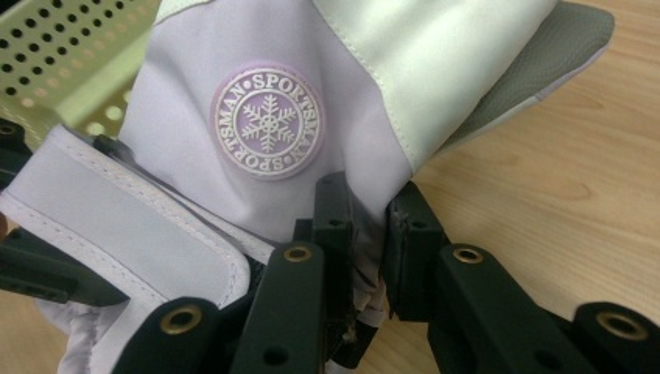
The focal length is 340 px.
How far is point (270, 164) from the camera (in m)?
0.090
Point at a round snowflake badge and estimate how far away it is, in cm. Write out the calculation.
Location: (268, 120)
Opposite edges: (236, 75), (297, 166)
Size in pixels = √((297 − 236)² + (166 − 75)²) = 110 px
Real size ≈ 2.8 cm
Distance from the camera = focal length × real size / size in pixels = 340 × 2.8 / 110 = 8.7 cm
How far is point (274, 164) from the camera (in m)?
0.091
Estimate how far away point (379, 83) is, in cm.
8.8
